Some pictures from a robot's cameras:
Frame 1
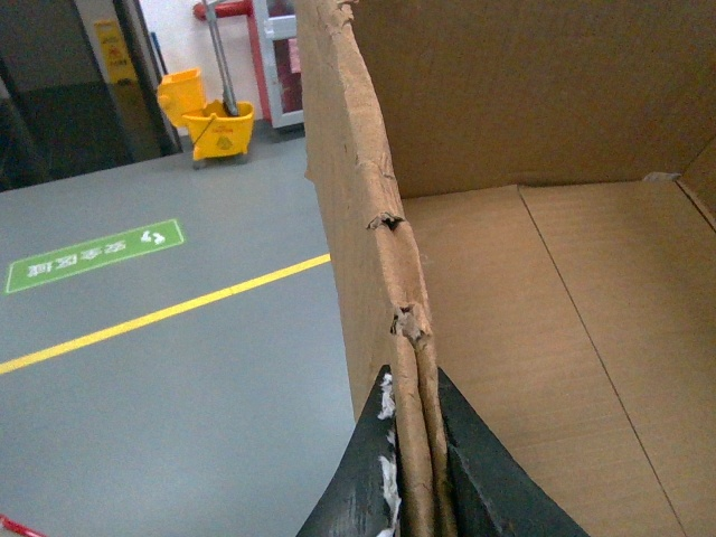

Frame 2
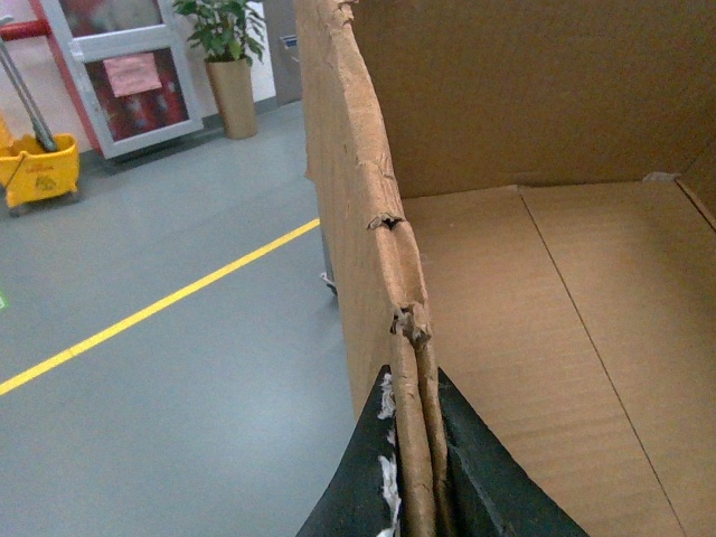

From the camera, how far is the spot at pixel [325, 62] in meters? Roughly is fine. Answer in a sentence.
From the lens, the spot at pixel [325, 62] is about 0.15 metres away.
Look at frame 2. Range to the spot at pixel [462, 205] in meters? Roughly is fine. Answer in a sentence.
The distance from the camera to the spot at pixel [462, 205] is 0.35 metres.
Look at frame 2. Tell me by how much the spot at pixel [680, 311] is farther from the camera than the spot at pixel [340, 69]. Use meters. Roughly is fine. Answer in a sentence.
How much farther the spot at pixel [680, 311] is than the spot at pixel [340, 69] from the camera: 0.18 metres.
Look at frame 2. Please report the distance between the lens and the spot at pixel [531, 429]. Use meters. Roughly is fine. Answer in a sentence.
The camera is separated from the spot at pixel [531, 429] by 0.26 metres.
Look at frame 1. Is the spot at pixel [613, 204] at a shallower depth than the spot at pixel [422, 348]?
No.
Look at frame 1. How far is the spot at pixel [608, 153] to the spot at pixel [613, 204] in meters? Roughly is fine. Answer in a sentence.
The spot at pixel [608, 153] and the spot at pixel [613, 204] are 0.04 metres apart.
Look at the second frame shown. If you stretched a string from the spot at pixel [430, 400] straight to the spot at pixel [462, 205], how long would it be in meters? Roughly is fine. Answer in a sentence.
The distance separating the spot at pixel [430, 400] and the spot at pixel [462, 205] is roughly 0.29 metres.
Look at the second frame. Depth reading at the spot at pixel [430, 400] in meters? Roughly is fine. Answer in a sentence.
From the lens, the spot at pixel [430, 400] is about 0.08 metres away.
